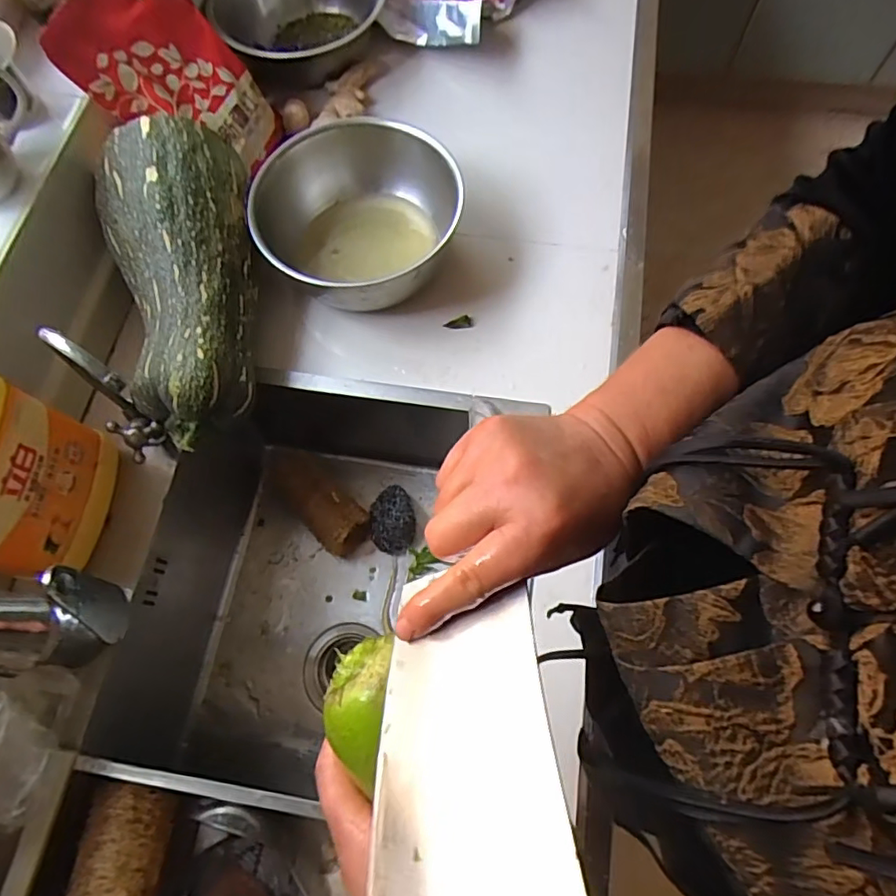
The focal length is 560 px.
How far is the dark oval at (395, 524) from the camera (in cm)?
74.3
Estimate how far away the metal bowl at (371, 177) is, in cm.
63.3
